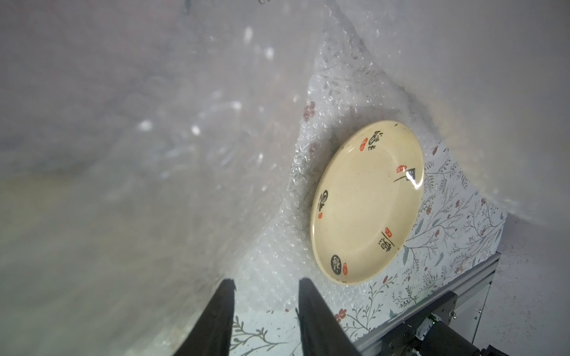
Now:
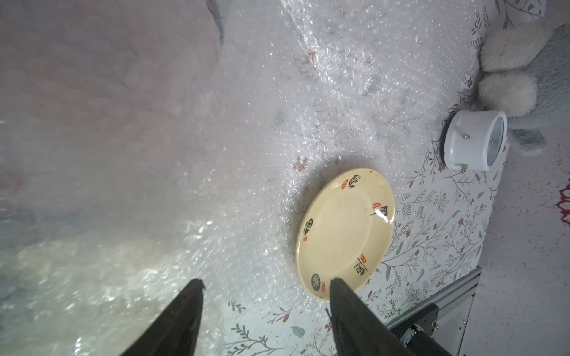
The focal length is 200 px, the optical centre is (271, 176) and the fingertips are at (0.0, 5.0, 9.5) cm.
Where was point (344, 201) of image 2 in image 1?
[363, 166]
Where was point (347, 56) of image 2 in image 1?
out of view
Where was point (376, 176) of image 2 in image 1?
[402, 130]
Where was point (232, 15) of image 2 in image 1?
out of view
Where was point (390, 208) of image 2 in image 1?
[419, 170]
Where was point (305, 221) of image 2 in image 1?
[318, 193]
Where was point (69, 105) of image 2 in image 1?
out of view
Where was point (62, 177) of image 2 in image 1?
out of view
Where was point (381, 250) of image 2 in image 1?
[409, 221]
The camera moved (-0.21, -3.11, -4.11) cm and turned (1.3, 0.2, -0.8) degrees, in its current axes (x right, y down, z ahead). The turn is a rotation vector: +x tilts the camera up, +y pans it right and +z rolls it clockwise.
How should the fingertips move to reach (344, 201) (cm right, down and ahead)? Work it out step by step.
Match in image 1: (363, 166)
Lens distortion: small
Without the rotation = (363, 166) rotated by (-1.3, -0.2, 0.8) degrees = (362, 172)
Disparity in y = 172 − 201 = -29 px
Pixels from centre = 172 − 176 = -4 px
Depth = (focal length × move down − pixels from centre × move ahead) ÷ disparity = (200 × (-3.11) − (-4) × (-4.11)) ÷ (-29) = (-622 − 16.44) ÷ (-29) = -638.44 ÷ (-29) = 22.0 cm
Right of the camera ≈ 8.1 cm
Down from the camera ≈ 2.6 cm
Offset = (right, down, depth) − fingertips = (8.1, 2.6, 22.0) − (0.0, 5.0, 9.5) = (8.1, -2.4, 12.5) cm
Between the fingers? no
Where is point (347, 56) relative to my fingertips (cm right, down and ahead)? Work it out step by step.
Match in image 1: out of view, so can't triangulate
Depth ≈ 18.9 cm
Right of the camera ≈ 7.2 cm
Down from the camera ≈ -10.7 cm
Offset = (right, down, depth) − fingertips = (7.2, -10.7, 18.9) − (0.0, 5.0, 9.5) = (7.2, -15.7, 9.4) cm
Between the fingers? no
